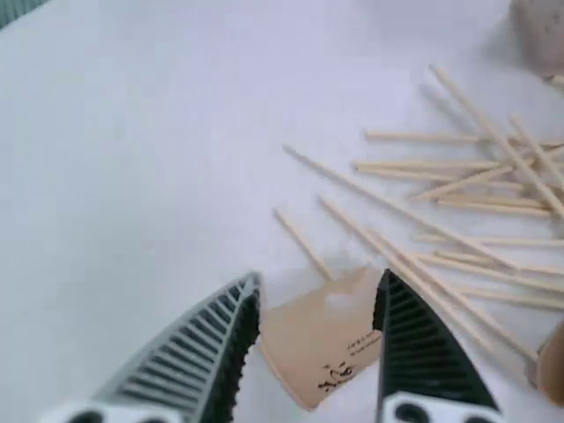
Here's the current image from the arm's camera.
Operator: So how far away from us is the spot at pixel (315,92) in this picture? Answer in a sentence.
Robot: The depth is 11.3 inches.
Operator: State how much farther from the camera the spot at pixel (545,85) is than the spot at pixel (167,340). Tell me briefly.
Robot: Around 6.0 inches, I think.
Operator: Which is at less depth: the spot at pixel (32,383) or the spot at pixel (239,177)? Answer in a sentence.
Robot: Pretty sure it's the spot at pixel (239,177).
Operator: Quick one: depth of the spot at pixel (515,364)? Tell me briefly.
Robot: Roughly 10.2 inches from the viewpoint.
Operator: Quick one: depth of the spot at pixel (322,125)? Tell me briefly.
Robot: 11.2 inches from the camera.
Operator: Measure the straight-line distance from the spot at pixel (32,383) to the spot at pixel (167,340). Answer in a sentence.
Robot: My estimate is 13.0 inches.
